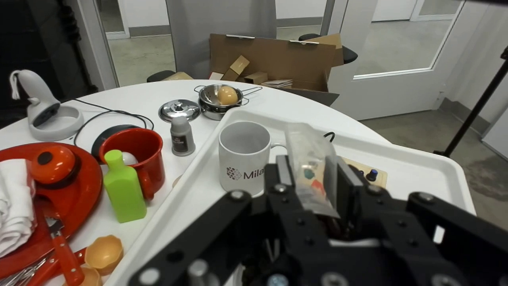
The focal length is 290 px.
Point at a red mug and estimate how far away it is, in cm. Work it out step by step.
Pixel: (138, 141)
Opposite edges: (114, 133), (164, 177)
Apparent size = √((164 − 114)² + (177 − 133)²) = 67 px
True size ≈ 10.7 cm
Depth = focal length × true size / apparent size = 290 × 10.7 / 67 = 46.3 cm
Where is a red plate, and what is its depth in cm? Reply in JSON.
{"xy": [74, 199], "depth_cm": 46.9}
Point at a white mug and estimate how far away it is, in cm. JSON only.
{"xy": [246, 144], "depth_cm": 50.2}
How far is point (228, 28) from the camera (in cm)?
112.9
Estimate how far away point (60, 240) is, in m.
0.380
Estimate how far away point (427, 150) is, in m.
2.136
